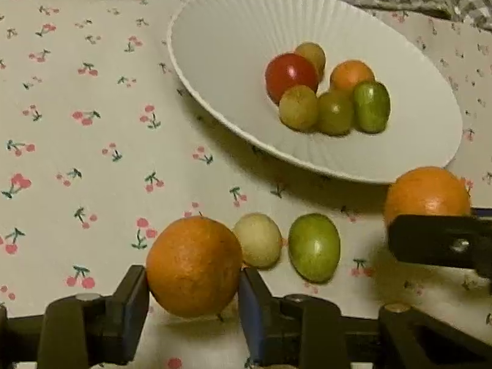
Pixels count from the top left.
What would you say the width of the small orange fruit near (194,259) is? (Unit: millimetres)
roughly 31 mm
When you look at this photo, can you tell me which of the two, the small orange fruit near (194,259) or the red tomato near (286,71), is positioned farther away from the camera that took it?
the red tomato
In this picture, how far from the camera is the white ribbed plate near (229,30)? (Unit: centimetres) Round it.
roughly 32 cm
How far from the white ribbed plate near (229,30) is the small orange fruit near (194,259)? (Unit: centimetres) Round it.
roughly 23 cm
